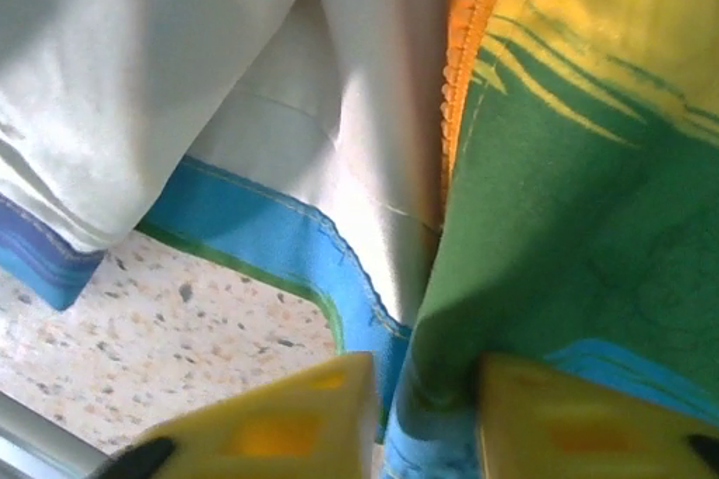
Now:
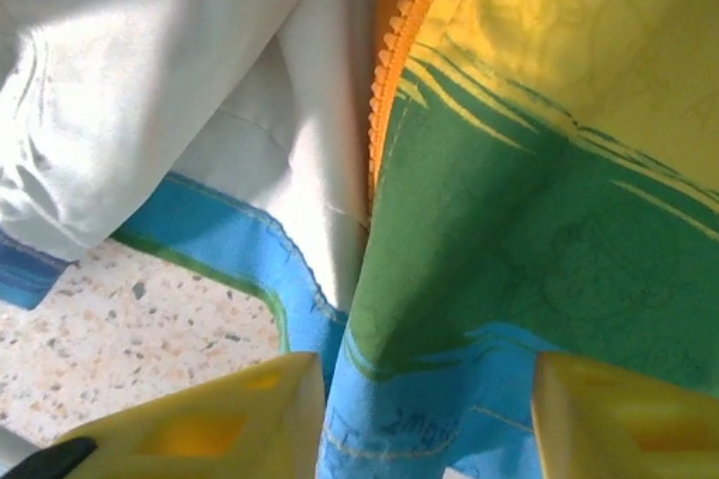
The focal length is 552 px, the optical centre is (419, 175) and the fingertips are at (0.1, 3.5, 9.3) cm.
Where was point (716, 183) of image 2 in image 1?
out of view
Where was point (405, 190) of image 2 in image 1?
[478, 193]
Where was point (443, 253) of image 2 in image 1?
[522, 261]
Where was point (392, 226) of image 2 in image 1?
[463, 232]
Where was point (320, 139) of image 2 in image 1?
[374, 127]
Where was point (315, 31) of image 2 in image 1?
out of view
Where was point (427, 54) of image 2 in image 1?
[507, 28]
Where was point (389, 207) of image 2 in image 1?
[461, 212]
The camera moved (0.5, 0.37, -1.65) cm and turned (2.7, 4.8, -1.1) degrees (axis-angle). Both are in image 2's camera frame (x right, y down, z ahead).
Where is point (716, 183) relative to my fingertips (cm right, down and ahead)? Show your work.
Same point in image 1: out of view, so can't triangulate
Depth ≈ 12.5 cm
Right of the camera = (x - centre x) * depth / focal length = (716 - 419) * 12.5 / 552 = 6.7 cm
Down from the camera = (y - centre y) * depth / focal length = (183 - 175) * 12.5 / 552 = 0.2 cm
Offset = (right, down, depth) - fingertips = (6.7, 0.2, 12.5) - (0.1, 3.5, 9.3) = (6.6, -3.3, 3.2) cm
If I closed now, would that point be between the fingertips? no
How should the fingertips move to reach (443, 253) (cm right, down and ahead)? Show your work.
Same point in image 1: (522, 261)
Lens distortion: small
Corrected for the turn = (522, 261) rotated by (-2.7, -4.8, 1.1) degrees = (474, 288)
Parallax in y = 288 - 253 = 35 px
Pixels from centre = 288 - 175 = 113 px
Depth = (focal length * move down - pixels from centre * move ahead) / parallax = (552 * 0.37 - 113 * (-1.65)) / 35 = (204.24 - (-186.45)) / 35 = 390.69 / 35 = 11.2 cm
Right of the camera = (x - centre x) * depth / focal length = (443 - 419) * 11.2 / 552 = 0.5 cm
Down from the camera = (y - centre y) * depth / focal length = (253 - 175) * 11.2 / 552 = 1.6 cm
Offset = (right, down, depth) - fingertips = (0.5, 1.6, 11.2) - (0.1, 3.5, 9.3) = (0.4, -1.9, 1.9) cm
If I closed now, would that point be between the fingertips? no
